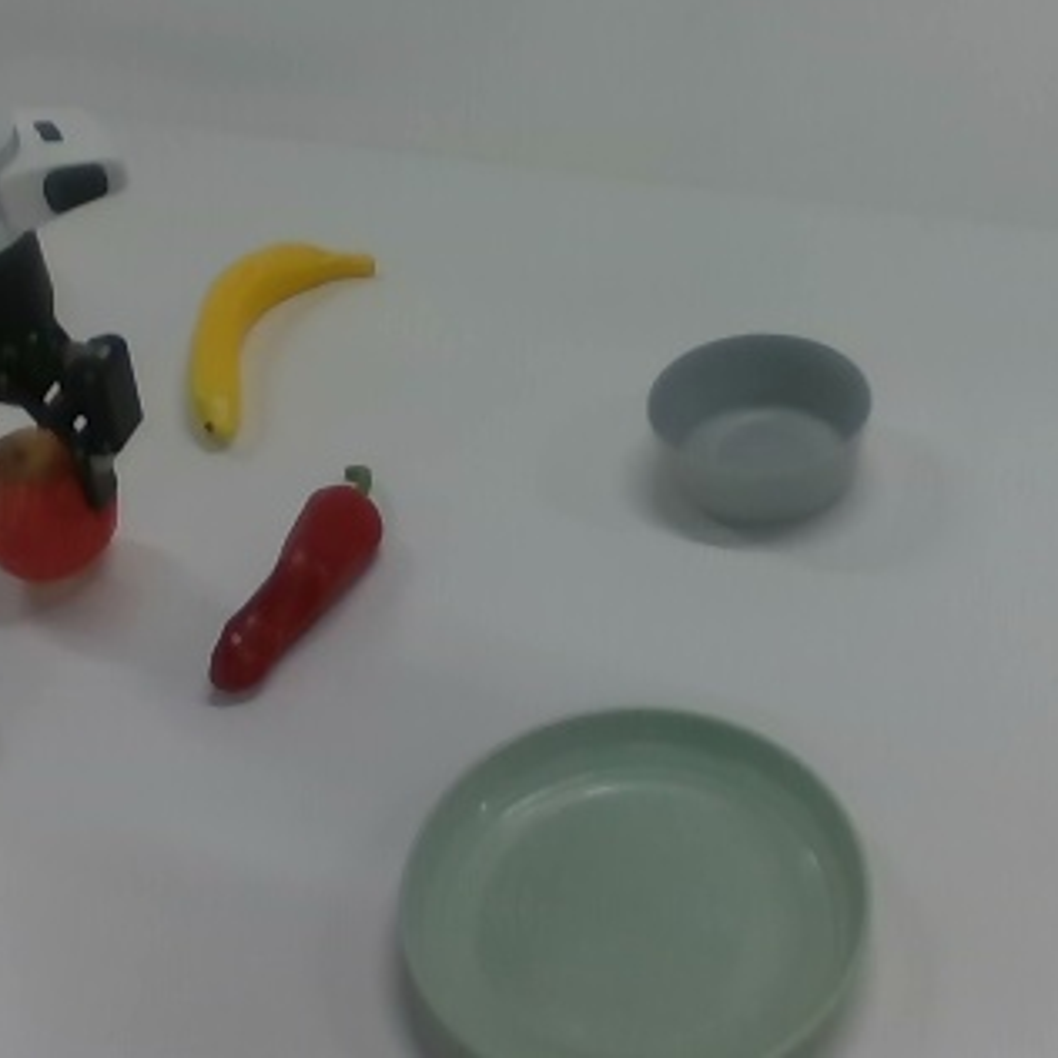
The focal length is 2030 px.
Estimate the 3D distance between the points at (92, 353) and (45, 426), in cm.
5.3
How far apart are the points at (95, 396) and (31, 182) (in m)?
0.120
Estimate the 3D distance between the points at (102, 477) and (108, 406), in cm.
5.9
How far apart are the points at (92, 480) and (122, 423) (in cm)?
4.1
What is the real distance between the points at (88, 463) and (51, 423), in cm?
3.6
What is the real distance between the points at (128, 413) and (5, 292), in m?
0.101
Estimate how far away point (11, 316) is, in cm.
99.5
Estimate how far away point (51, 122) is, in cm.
100.0
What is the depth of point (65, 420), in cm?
103.9
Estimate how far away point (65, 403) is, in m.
1.043
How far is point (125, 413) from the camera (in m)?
1.049
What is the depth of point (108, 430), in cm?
103.0
